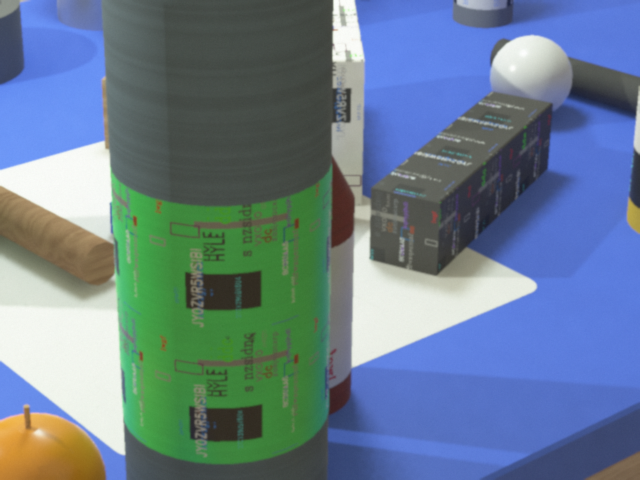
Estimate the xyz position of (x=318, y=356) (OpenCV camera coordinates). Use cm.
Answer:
(-0.1, 4.8, 67.0)

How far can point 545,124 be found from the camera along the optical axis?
1.008m

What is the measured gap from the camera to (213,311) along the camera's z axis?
63.3cm

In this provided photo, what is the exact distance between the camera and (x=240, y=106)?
597 millimetres

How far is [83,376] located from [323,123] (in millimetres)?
238

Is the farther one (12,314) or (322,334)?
(12,314)

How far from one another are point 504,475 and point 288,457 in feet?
0.373

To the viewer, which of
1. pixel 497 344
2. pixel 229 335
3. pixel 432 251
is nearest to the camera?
pixel 229 335

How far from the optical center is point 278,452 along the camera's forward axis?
670 millimetres

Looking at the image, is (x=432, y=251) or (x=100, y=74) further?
(x=100, y=74)

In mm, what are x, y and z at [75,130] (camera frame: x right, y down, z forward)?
(-161, -72, 1083)

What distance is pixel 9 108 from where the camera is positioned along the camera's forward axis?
3.665 feet

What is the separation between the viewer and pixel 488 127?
97.4 cm

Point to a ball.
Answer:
(532,70)

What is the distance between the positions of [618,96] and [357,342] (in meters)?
0.363

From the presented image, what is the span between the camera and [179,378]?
650 mm

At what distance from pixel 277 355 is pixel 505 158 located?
13.57 inches

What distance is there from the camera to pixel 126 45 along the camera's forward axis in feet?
1.969
